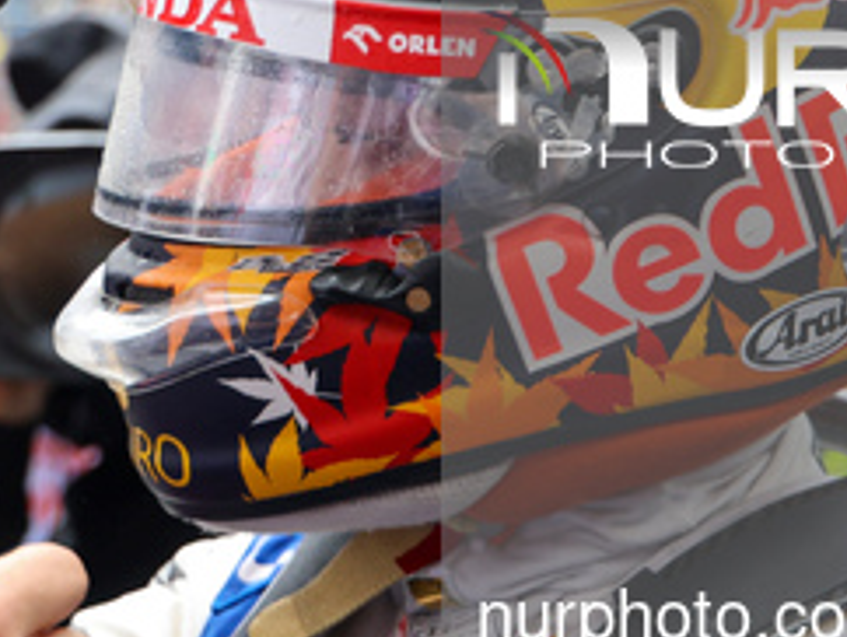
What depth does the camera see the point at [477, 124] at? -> 101.8 centimeters
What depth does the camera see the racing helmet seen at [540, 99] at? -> 101.7 centimeters
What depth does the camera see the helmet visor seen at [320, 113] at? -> 102.1 centimeters
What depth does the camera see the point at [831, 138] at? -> 102.5 centimeters
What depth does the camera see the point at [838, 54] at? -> 102.0 centimeters
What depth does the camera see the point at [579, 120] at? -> 102.0 centimeters
